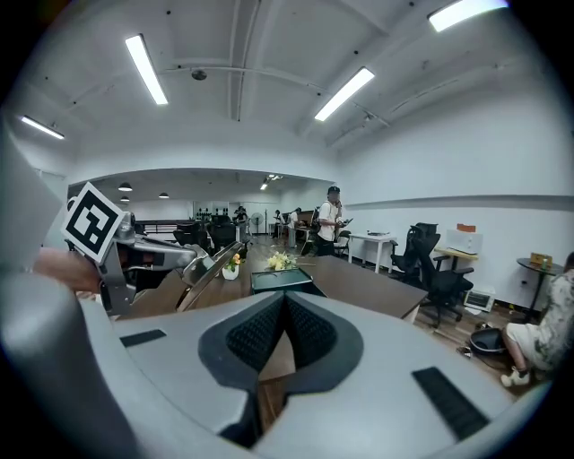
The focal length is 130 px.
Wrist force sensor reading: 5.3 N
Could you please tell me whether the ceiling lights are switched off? No, the ceiling lights are on.
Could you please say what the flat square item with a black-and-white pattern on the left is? It is a printed visual marker, like those used for tracking.
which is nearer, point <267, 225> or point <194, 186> point <194, 186>
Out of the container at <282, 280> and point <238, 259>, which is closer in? container at <282, 280>
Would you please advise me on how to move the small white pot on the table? Grip the pot gently around its sides and keep it upright so the plant in it isn't crushed or spilled.
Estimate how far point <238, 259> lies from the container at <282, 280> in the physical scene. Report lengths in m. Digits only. 0.3
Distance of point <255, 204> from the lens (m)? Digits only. 5.1
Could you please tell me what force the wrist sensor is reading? The wrist force sensor is reading 5.3 N.
